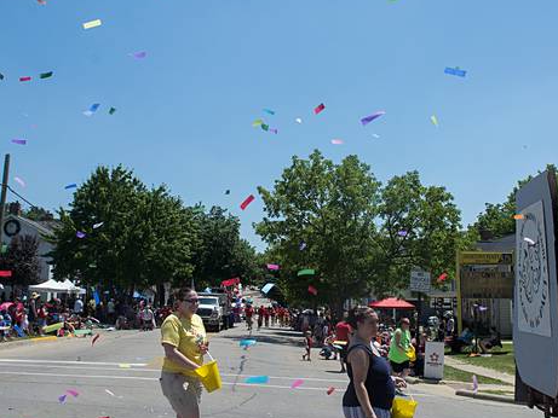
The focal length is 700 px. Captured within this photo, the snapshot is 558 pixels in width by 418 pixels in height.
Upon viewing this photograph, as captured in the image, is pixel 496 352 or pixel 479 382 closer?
pixel 479 382

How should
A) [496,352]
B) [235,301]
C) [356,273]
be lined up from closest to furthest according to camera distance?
1. [496,352]
2. [356,273]
3. [235,301]

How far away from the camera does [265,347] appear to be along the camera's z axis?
28755mm

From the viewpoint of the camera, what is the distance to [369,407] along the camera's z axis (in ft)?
16.9

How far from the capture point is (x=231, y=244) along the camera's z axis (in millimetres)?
69717

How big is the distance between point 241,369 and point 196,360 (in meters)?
12.2

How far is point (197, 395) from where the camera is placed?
6.19m

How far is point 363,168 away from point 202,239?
31.7 meters

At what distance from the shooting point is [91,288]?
4728cm

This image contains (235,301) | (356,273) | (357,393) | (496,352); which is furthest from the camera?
(235,301)

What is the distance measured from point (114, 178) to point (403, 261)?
1997cm

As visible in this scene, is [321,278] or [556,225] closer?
[556,225]

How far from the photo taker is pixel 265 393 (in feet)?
43.5

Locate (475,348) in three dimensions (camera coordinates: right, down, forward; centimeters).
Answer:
(773, 551, 2738)

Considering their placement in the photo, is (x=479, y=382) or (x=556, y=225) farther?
(x=479, y=382)

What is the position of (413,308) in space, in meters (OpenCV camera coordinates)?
(5.39, 4.00, 27.91)

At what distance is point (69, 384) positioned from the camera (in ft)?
43.3

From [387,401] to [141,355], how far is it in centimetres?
1612

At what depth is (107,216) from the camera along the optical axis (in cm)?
4445

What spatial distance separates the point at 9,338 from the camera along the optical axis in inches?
1016

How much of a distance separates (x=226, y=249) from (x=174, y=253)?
22098 mm

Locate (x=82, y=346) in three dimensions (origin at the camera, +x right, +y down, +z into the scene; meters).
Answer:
(-6.78, 4.76, 24.66)

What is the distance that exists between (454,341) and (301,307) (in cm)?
3289
